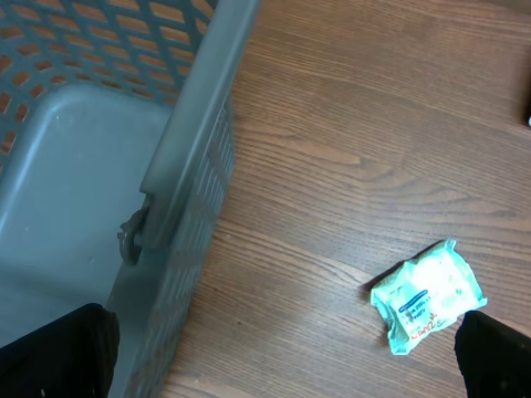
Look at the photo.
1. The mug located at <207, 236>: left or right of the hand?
I don't see a mug.
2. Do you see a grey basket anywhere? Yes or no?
yes
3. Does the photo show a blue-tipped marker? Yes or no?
no
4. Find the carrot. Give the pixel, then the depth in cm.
I can't answer that: there isn't a carrot in the photo.
